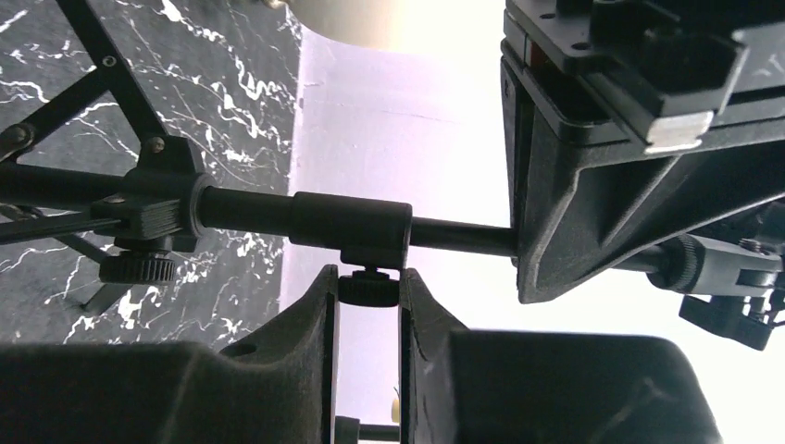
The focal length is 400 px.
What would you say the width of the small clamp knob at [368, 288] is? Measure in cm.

Around 1.8 cm, I'd say.

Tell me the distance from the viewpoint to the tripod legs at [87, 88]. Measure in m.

Approximately 0.135 m.

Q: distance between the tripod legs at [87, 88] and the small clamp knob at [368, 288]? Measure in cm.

About 11.8 cm.

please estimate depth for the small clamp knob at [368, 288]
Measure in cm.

Close to 11.9 cm.

